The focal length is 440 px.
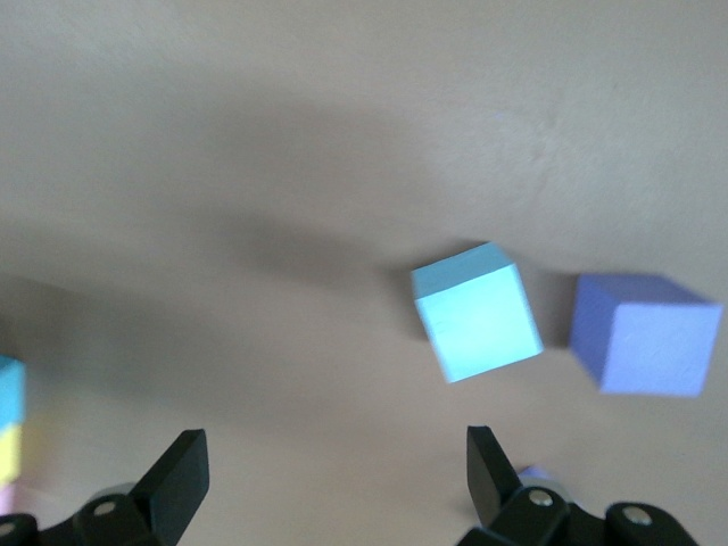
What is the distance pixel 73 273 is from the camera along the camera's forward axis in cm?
33.8

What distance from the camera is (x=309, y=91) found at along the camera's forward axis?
0.29 meters

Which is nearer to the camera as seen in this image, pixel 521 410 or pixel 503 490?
pixel 503 490

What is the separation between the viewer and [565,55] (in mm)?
270

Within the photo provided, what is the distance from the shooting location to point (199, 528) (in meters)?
0.41

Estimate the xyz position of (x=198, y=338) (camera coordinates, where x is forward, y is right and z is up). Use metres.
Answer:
(0.348, -0.133, -0.050)

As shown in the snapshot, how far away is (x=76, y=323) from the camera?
351 millimetres

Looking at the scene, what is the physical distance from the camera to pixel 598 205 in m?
0.30

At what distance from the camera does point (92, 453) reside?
39.0 cm

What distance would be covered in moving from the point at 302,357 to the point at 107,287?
0.16 metres

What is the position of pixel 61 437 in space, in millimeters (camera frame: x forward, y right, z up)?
(387, -271, -145)

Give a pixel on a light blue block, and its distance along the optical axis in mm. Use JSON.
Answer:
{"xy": [477, 313], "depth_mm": 266}

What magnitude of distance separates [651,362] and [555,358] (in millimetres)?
72

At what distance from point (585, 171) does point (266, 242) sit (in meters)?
0.22

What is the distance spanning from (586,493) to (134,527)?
38.4cm

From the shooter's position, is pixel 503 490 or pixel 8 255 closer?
pixel 503 490

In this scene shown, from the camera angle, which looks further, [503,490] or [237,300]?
[237,300]

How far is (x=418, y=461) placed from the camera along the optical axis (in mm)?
369
